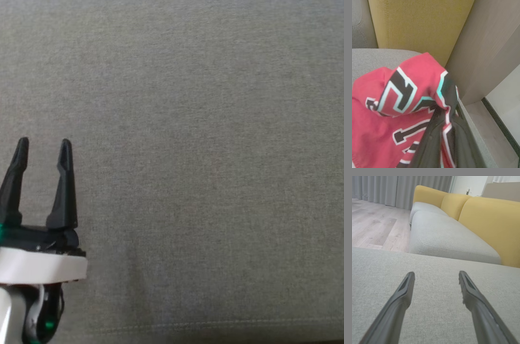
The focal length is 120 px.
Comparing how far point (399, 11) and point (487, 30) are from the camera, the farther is point (487, 30).
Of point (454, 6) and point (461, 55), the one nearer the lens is point (454, 6).
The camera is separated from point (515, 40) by 0.369 m.
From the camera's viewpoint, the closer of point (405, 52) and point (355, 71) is point (355, 71).
